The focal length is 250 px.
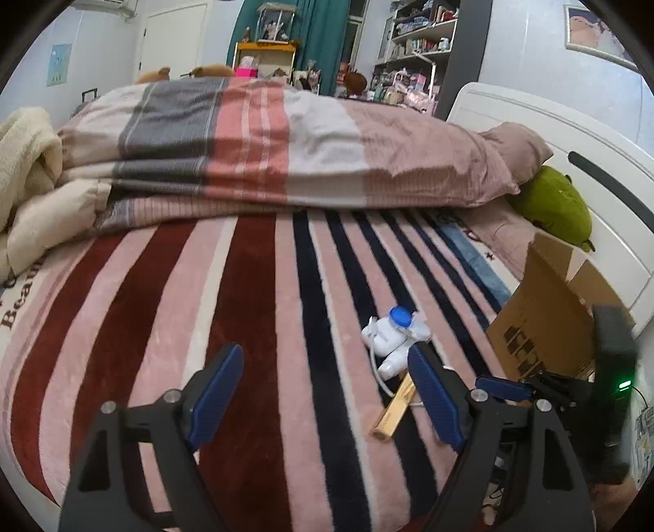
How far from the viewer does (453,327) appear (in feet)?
1.050

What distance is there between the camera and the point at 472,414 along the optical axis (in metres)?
0.063

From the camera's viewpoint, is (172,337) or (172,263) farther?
(172,263)

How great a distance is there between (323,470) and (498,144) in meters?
0.801

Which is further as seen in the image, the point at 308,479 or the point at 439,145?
the point at 439,145

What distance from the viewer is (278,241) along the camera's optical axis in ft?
1.338

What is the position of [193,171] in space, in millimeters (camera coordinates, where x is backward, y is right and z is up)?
(-371, -232, 186)

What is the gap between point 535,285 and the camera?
0.734 feet

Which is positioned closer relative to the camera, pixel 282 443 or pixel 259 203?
pixel 282 443

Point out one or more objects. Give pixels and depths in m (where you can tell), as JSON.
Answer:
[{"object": "open brown cardboard box", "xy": [544, 319]}, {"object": "flat gold rectangular box", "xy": [395, 409], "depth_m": 0.204}, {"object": "round blue cap", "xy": [400, 316], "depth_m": 0.288}, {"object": "folded striped duvet", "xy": [286, 151], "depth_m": 0.440}]

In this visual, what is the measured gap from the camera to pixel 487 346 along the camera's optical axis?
11.87 inches

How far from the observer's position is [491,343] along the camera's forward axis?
1.001 feet

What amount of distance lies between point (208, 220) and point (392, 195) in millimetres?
374

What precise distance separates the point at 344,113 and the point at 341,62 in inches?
97.32

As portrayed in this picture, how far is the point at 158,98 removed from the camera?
1.132ft

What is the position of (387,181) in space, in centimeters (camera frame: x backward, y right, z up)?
(-48.7, 13.0, 20.0)

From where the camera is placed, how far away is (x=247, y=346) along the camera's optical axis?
0.246m

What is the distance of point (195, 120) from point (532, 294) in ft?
2.076
